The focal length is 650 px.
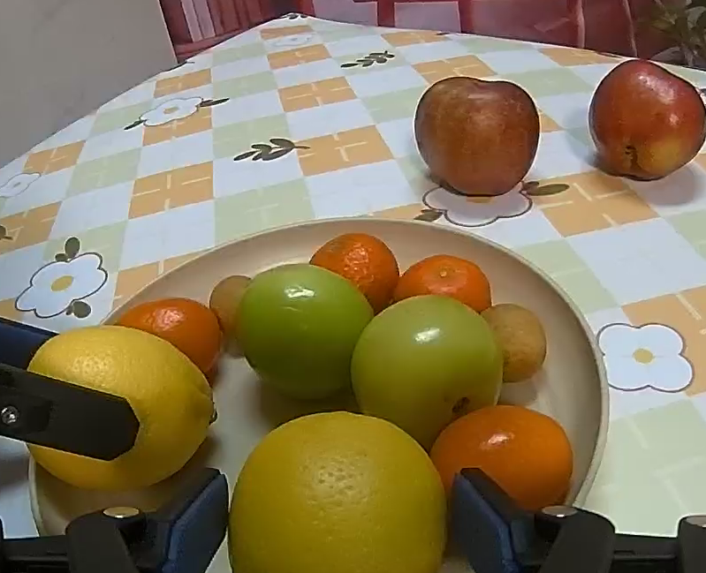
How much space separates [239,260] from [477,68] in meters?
0.304

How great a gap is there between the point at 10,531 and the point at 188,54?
843 mm

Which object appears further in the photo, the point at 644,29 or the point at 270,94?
the point at 644,29

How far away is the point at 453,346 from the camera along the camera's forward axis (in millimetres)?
190

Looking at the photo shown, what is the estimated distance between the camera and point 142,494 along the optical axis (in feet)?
0.692

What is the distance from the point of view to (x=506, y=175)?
1.051 ft

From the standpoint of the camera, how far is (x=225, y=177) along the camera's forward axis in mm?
409

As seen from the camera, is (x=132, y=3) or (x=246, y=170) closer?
(x=246, y=170)

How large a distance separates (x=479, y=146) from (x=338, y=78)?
24.4 cm

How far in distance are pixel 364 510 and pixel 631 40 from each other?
109.8 cm

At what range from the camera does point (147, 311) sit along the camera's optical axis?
242mm

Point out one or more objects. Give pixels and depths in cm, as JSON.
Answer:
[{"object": "beige plate", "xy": [588, 347], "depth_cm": 20.7}]

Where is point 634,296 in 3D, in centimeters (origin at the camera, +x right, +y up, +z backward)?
(12.0, -0.3, -26.3)

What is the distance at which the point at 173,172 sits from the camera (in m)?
0.430

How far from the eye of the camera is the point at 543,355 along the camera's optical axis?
215 millimetres

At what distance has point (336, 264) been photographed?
0.840 feet

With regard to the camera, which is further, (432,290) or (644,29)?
(644,29)

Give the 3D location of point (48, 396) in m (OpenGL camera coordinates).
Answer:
(-0.081, -0.029, -0.160)
